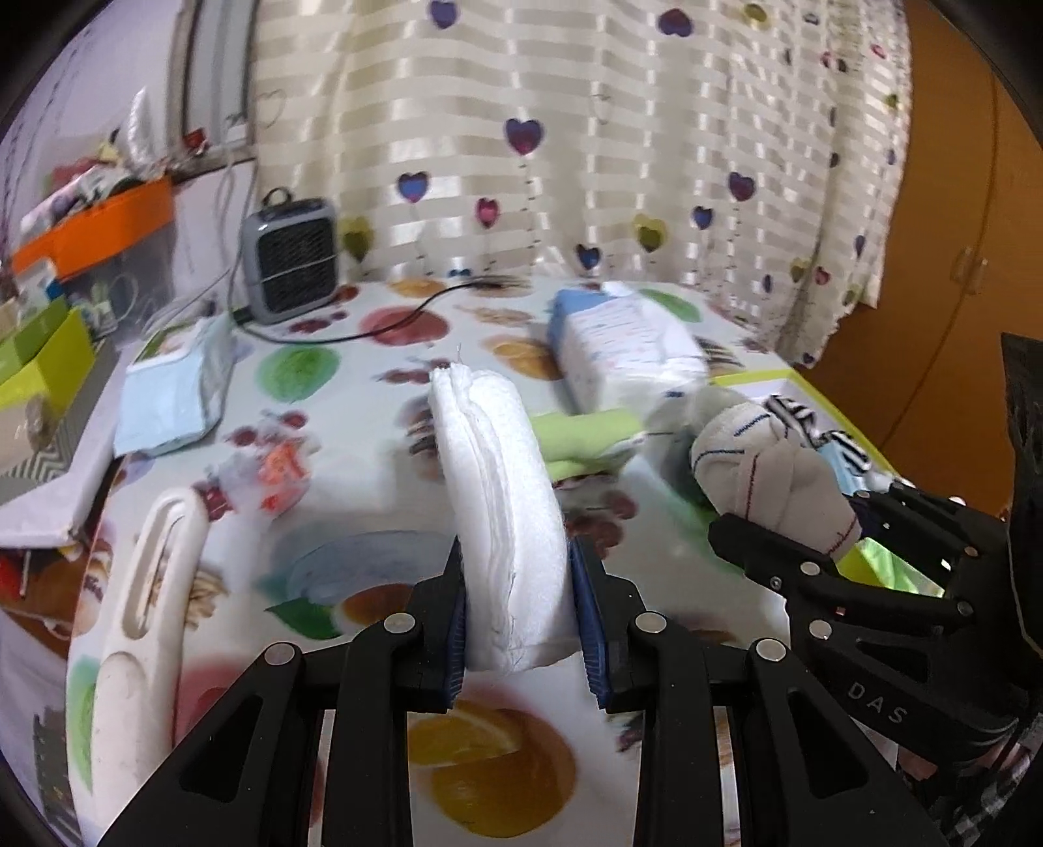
### Does moving the white cloth located at x=751, y=462 to the image centre require decreasing its x-coordinate?
[A] yes
[B] no
[A]

### Reading the photo right to left like a line of Arabic text, do you come to the white cloth located at x=751, y=462 after or before the photo's centre?
[A] before
[B] after
[A]

